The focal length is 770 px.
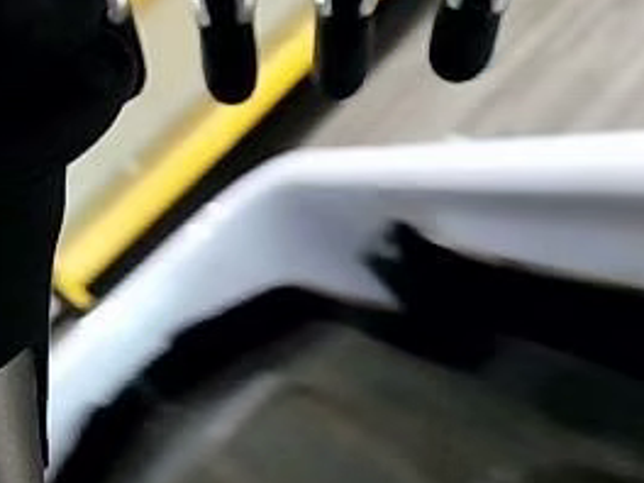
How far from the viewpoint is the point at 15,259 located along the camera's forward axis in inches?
2.72

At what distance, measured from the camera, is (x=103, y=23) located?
6.5 cm

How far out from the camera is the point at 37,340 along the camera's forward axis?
77 millimetres

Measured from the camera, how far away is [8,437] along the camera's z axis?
0.262 ft

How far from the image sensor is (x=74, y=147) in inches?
2.59
